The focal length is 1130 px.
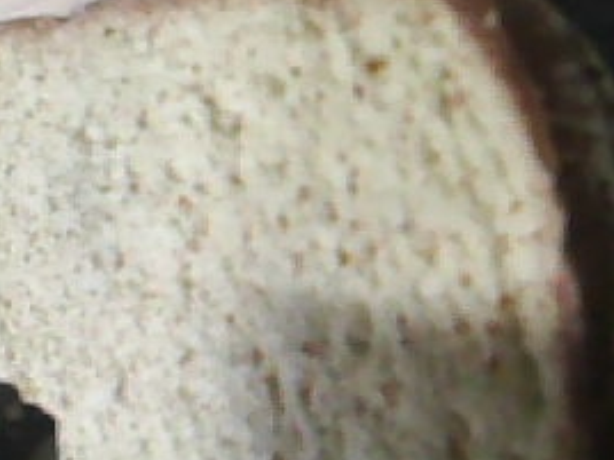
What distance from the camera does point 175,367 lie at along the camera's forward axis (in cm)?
15.9

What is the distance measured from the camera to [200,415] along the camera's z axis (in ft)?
0.507

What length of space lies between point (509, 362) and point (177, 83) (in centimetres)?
6.8

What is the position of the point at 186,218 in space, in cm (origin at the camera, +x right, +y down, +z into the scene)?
(-1.7, -0.2, 15.6)

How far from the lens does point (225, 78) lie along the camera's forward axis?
14.7 cm

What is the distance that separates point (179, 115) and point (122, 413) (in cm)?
4.7

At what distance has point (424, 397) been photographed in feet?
0.395

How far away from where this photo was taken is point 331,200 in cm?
13.1

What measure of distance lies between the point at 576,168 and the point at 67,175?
0.332 ft

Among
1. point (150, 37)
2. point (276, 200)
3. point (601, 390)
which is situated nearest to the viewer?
point (601, 390)

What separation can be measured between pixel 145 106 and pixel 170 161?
11 mm

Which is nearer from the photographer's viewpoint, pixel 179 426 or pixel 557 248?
pixel 557 248

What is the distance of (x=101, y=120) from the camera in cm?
17.5

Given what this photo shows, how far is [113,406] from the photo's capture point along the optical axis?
0.174 meters

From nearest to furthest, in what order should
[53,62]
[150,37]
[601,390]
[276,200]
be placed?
[601,390] < [276,200] < [150,37] < [53,62]

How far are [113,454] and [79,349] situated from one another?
1.9 centimetres

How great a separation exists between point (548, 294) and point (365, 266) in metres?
0.026

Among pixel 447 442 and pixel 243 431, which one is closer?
pixel 447 442

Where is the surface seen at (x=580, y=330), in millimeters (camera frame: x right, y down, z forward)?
(25, 9, 105)

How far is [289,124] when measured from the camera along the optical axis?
13.7 centimetres

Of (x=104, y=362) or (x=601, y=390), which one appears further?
(x=104, y=362)

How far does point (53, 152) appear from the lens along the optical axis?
0.620 feet

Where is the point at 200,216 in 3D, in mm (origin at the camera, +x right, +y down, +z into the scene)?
(-14, -2, 153)
